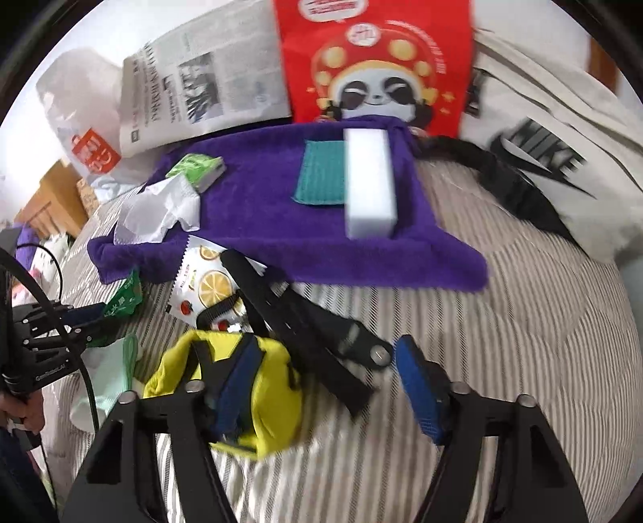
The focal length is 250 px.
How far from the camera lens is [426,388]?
7.4cm

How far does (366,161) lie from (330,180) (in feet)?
0.223

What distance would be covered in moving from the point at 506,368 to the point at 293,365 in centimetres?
14.7

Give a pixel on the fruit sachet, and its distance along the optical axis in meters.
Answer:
(204, 282), 0.164 meters

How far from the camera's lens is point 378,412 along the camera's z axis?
13.0 cm

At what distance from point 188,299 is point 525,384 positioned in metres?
0.256

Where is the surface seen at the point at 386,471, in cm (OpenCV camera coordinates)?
(3.5, 11.6, 10.8)

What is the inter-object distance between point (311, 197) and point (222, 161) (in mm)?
153

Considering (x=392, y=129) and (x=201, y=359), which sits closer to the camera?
(x=201, y=359)

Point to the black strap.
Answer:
(304, 321)

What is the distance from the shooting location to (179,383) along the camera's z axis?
12.1 cm

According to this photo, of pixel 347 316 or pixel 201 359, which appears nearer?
pixel 201 359

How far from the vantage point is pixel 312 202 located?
0.215m

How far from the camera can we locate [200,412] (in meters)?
0.063

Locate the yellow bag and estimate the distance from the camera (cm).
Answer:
[277, 402], 11.7 cm

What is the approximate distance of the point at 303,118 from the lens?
0.281m

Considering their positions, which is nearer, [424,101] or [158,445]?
[158,445]

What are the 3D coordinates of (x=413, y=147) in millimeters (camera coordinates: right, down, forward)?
(103, -150, 255)

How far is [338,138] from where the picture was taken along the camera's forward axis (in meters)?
0.275

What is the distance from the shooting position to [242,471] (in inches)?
4.43
